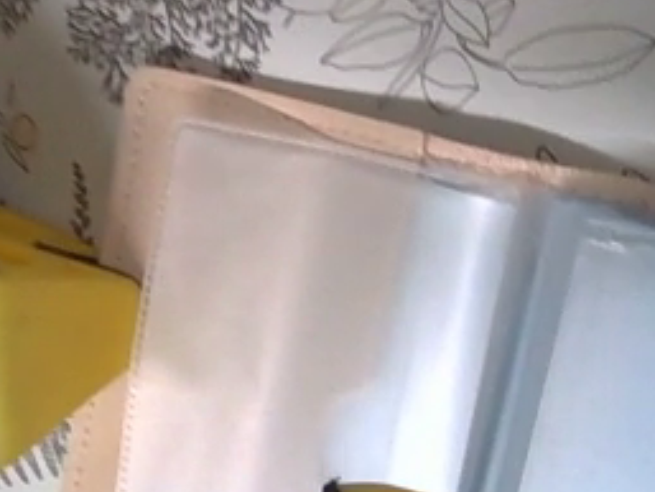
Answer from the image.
How far is the surface at (67, 409) located from the surface at (523, 57)? -> about 9.5cm
How far is the surface at (100, 465) located from the surface at (513, 398)? -> about 8.8cm
How far is the surface at (174, 90) located from the surface at (579, 477)? -> about 9.2cm
Tell me which of the surface at (523, 57) and the surface at (14, 77) sits nearer to the lens. -> the surface at (523, 57)
Which one is more in the foreground, the surface at (513, 398) or the surface at (100, 465)? -> the surface at (513, 398)
What is the distance between the camera and the surface at (67, 409)? -> about 17.1cm
